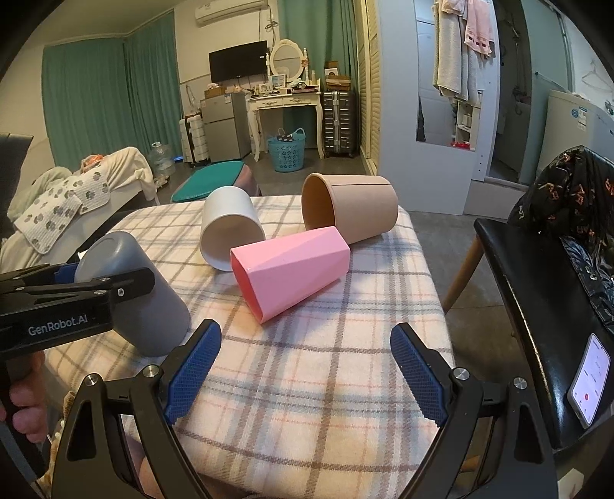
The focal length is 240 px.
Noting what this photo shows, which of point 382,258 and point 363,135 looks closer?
point 382,258

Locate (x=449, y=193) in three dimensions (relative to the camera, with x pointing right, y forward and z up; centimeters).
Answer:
(87.1, 122.0, 39.3)

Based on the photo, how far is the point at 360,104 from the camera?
6.373 ft

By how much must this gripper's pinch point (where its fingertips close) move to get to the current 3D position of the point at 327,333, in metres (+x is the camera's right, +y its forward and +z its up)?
(0.016, 0.060, -0.026)

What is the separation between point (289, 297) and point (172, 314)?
0.337 feet

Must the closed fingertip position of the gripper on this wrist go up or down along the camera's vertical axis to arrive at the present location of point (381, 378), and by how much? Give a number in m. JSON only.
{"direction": "down", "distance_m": 0.053}

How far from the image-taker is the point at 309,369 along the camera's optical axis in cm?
16.4

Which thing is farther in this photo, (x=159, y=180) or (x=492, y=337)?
(x=159, y=180)

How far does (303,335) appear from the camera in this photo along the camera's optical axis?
189 mm

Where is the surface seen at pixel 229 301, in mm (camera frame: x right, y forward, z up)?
(-77, 223, -43)

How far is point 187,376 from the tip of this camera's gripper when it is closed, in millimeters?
73

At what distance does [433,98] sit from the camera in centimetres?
91.6

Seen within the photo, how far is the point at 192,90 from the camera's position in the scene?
7.295ft

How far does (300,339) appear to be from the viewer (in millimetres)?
186

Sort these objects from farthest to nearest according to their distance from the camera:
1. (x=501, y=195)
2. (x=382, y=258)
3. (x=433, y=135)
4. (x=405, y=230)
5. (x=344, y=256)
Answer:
1. (x=501, y=195)
2. (x=433, y=135)
3. (x=405, y=230)
4. (x=382, y=258)
5. (x=344, y=256)

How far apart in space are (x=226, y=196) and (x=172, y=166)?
9.585 feet

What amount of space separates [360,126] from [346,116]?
211 millimetres

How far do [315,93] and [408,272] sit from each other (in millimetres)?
2281

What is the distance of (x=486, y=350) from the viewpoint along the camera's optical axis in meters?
0.612

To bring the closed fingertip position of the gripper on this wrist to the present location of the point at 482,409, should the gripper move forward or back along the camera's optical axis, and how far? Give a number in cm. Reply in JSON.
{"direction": "back", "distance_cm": 7.8}

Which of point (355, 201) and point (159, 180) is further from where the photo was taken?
point (159, 180)

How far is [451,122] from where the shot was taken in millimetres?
984

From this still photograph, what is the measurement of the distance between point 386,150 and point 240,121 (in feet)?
6.265

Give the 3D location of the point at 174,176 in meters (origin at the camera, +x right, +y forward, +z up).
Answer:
(-1.578, 2.379, 0.965)

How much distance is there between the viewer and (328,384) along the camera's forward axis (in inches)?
6.04

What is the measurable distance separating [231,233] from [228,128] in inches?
101.03

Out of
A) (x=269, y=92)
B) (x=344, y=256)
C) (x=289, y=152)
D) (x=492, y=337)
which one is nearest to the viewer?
(x=344, y=256)
